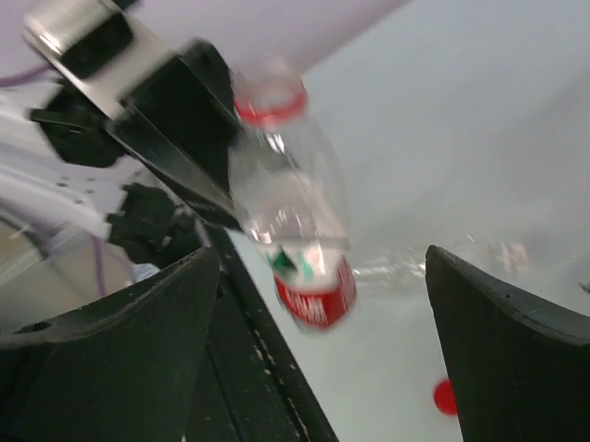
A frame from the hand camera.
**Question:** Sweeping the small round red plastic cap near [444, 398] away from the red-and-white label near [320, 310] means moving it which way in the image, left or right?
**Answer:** right

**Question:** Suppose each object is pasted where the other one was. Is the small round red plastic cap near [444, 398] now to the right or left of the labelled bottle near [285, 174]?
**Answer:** left

